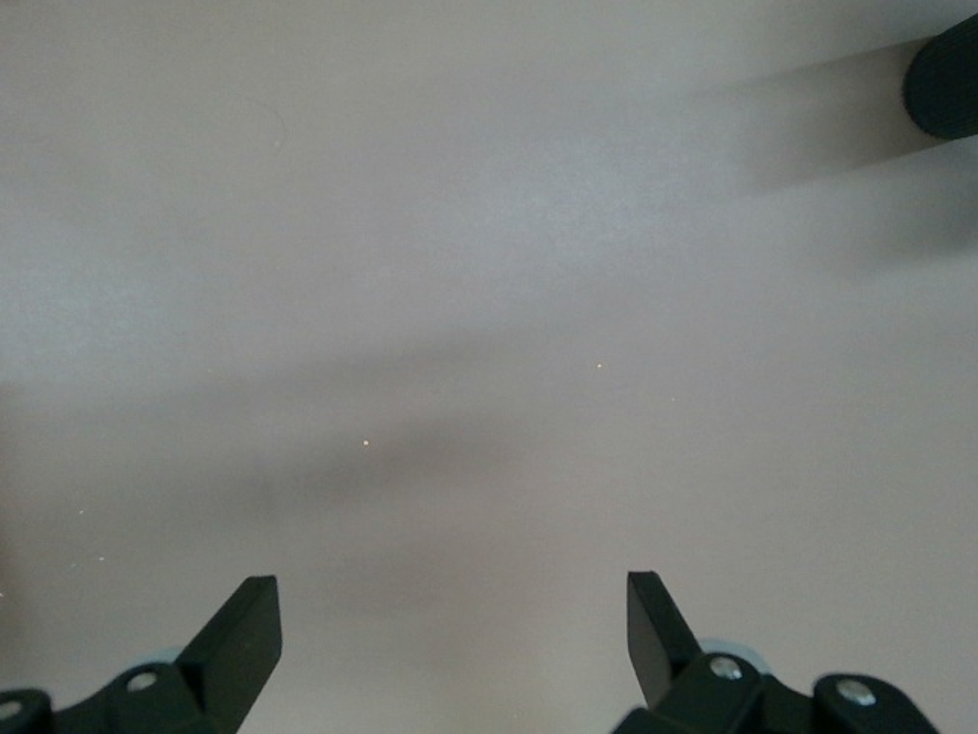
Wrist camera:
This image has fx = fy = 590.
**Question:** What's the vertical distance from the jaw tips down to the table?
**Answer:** 16.8 inches.

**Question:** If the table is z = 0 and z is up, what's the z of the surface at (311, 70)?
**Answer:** 0.0 inches.

